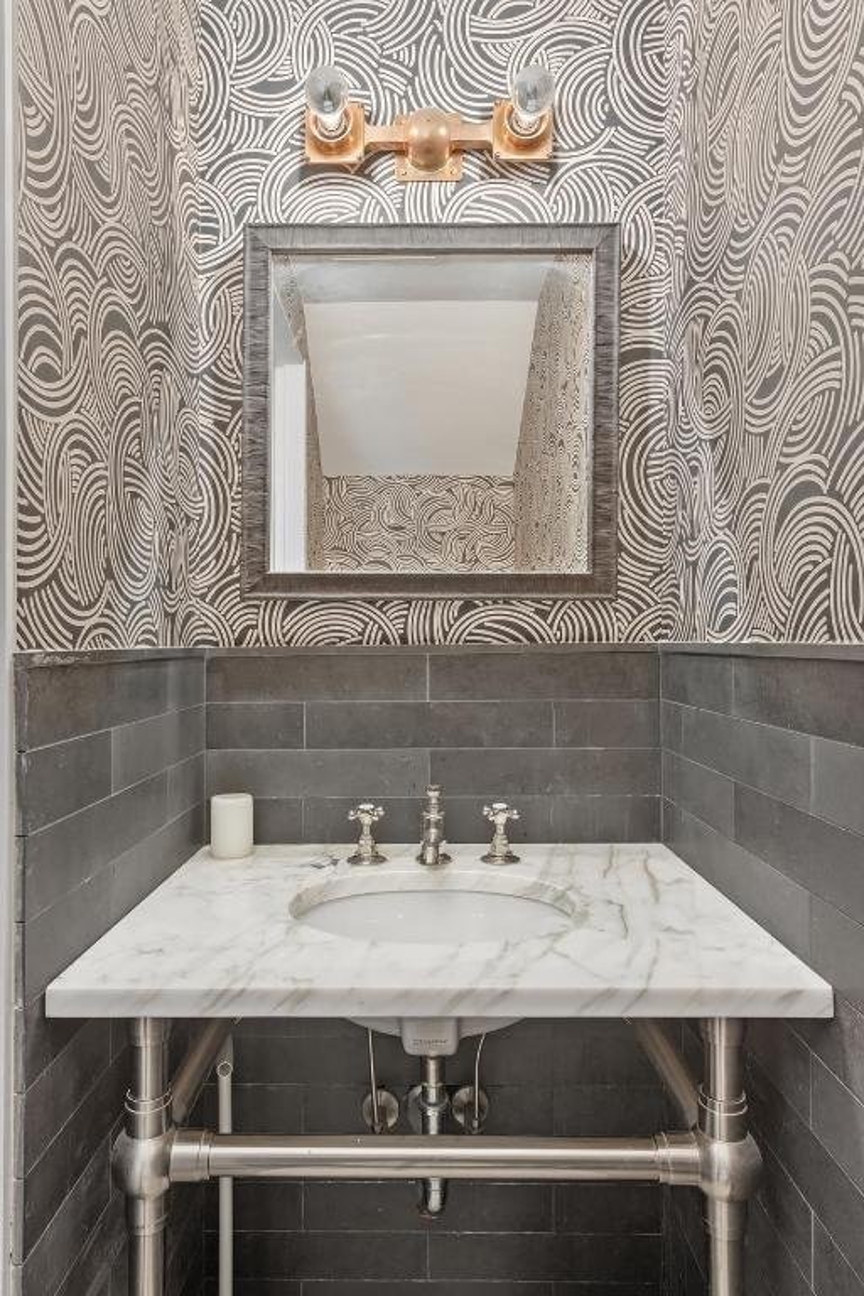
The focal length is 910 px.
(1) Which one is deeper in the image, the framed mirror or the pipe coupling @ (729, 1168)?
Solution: the framed mirror
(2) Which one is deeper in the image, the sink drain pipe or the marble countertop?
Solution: the sink drain pipe
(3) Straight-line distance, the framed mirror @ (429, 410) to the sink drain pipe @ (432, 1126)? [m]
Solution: about 0.99 m
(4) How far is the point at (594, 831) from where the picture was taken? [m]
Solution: about 1.39 m
